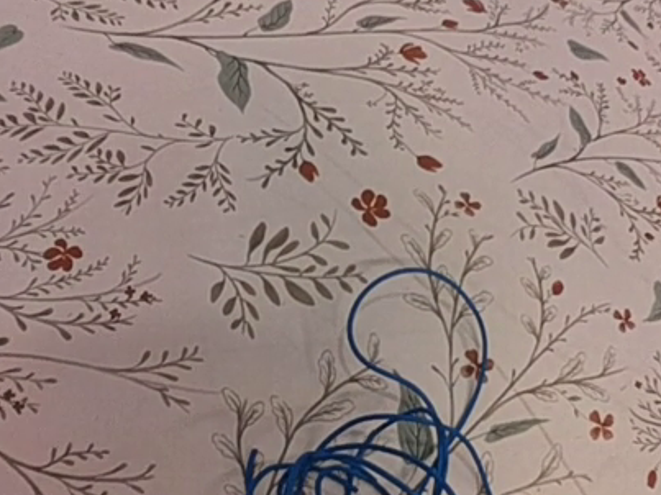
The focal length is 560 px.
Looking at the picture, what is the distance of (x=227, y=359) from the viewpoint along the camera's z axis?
0.195 metres

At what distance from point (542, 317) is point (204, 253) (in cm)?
14.2

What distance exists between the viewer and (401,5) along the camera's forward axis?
0.306 m

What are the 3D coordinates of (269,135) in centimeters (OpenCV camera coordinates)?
(-2.7, -4.9, 24.3)

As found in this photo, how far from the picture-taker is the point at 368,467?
0.607 feet

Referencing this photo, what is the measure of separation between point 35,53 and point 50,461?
19.0 cm

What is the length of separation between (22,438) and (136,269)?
0.076 metres

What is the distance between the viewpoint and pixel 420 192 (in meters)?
0.245

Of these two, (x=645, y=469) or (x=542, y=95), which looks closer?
(x=645, y=469)

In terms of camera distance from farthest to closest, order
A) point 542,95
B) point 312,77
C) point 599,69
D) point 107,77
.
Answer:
point 599,69 > point 542,95 > point 312,77 > point 107,77

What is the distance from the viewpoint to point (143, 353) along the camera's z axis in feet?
0.623

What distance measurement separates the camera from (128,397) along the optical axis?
0.182 meters

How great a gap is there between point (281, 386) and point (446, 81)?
0.181 m

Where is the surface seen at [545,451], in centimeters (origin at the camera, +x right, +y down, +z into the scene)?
(8.3, 8.1, 19.8)

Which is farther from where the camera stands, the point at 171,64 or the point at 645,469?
the point at 171,64

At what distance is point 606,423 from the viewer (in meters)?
0.208

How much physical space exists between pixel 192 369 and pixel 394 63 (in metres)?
0.185

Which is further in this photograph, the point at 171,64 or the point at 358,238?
the point at 171,64

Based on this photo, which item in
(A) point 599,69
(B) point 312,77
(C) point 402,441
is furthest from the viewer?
(A) point 599,69

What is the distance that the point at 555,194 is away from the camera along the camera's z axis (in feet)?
0.855

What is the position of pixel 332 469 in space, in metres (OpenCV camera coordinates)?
(-0.001, 0.076, 0.181)

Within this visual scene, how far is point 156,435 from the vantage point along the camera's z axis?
0.583 feet

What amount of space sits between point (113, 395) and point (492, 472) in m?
0.140
